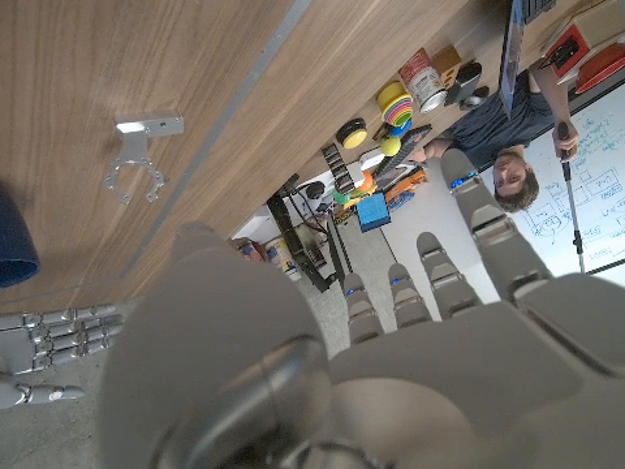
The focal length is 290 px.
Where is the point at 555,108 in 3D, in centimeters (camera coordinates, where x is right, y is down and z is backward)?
(92.1, -43.7, -103.0)

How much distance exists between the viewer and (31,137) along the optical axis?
1.145 ft

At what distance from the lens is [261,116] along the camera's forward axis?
0.487m

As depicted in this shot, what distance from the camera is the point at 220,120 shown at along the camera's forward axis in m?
0.452

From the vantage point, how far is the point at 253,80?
0.412 meters

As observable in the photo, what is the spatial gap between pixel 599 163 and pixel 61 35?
2072mm

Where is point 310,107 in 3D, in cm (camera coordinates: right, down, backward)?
(-0.1, -20.6, -52.6)

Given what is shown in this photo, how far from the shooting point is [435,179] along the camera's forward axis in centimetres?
217.9

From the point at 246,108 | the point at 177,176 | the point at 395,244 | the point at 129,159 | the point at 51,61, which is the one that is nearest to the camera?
the point at 51,61

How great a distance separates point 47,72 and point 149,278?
699 mm

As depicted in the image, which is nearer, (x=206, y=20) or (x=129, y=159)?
(x=206, y=20)

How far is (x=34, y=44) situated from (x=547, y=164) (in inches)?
79.76

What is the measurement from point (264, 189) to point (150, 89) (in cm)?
38.4

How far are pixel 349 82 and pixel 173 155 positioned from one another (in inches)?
12.20

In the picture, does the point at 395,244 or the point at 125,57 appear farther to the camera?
the point at 395,244

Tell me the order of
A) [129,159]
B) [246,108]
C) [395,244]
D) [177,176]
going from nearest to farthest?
[129,159] < [246,108] < [177,176] < [395,244]

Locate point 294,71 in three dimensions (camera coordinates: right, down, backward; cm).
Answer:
(-2.3, -21.5, -43.1)

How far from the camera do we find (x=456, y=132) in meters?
1.386

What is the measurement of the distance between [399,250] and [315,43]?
2177mm

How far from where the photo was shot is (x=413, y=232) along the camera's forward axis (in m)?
2.331

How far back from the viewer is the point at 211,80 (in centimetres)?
38.3

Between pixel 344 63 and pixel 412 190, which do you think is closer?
pixel 344 63

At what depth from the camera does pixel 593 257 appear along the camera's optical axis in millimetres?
1456
